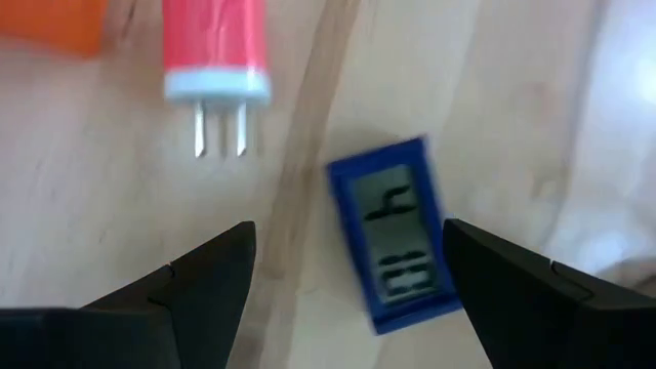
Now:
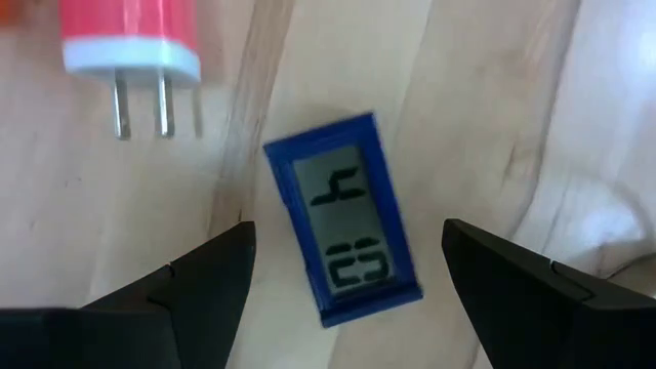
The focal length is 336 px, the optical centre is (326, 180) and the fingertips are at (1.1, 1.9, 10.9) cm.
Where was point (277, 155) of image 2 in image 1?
[338, 173]
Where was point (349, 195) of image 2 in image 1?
[400, 210]
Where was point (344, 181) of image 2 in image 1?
[396, 198]
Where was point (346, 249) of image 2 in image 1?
[396, 261]
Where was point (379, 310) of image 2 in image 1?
[426, 318]
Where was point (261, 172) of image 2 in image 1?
[318, 190]
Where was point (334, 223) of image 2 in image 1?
[385, 237]
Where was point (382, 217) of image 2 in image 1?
[428, 232]
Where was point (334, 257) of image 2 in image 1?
[385, 268]
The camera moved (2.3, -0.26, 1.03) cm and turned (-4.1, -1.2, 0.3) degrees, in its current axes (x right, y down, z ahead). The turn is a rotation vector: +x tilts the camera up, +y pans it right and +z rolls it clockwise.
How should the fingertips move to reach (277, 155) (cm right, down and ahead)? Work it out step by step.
Same point in image 1: (338, 173)
Lens distortion: small
With the camera's turn undone = (338, 173) rotated by (4.1, 1.2, -0.3) degrees = (345, 149)
Shift in x = 345 − 277 = 68 px
Pixels from centre = 345 − 326 = 19 px
Depth = (focal length × move right − pixels from centre × move ahead) / shift = (336 × 2.3 − 19 × 1.03) / 68 = (772.8 − 19.57) / 68 = 753.23 / 68 = 11.1 cm
Right of the camera = (x − centre x) × depth / focal length = (277 − 326) × 11.1 / 336 = -1.6 cm
Down from the camera = (y − centre y) × depth / focal length = (155 − 180) × 11.1 / 336 = -0.8 cm
Offset = (right, down, depth) − fingertips = (-1.6, -0.8, 11.1) − (1.1, 1.9, 10.9) = (-2.7, -2.7, 0.2) cm
If I closed now, would that point be between the fingertips? no
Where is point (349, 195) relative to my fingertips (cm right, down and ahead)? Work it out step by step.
Same point in image 1: (400, 210)
Lens distortion: small
With the camera's turn undone = (400, 210) rotated by (4.1, 1.2, -0.3) degrees = (407, 186)
Shift in x = 407 − 349 = 58 px
Pixels from centre = 407 − 326 = 81 px
Depth = (focal length × move right − pixels from centre × move ahead) / shift = (336 × 2.3 − 81 × 1.03) / 58 = (772.8 − 83.43) / 58 = 689.37 / 58 = 11.9 cm
Right of the camera = (x − centre x) × depth / focal length = (349 − 326) × 11.9 / 336 = 0.8 cm
Down from the camera = (y − centre y) × depth / focal length = (195 − 180) × 11.9 / 336 = 0.5 cm
Offset = (right, down, depth) − fingertips = (0.8, 0.5, 11.9) − (1.1, 1.9, 10.9) = (-0.3, -1.4, 1.0) cm
If I closed now, would that point be between the fingertips? maybe
